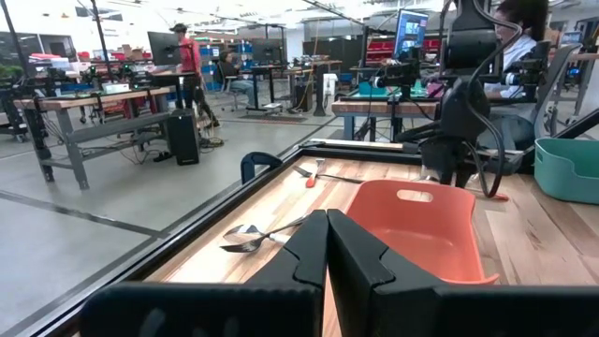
In the plane normal to the approach direction, the tool must move to align with the orange bin seen at column 423, row 227 by 161 mm right and 166 mm down.
The orange bin seen at column 423, row 227 appears at a camera distance of 427 mm.
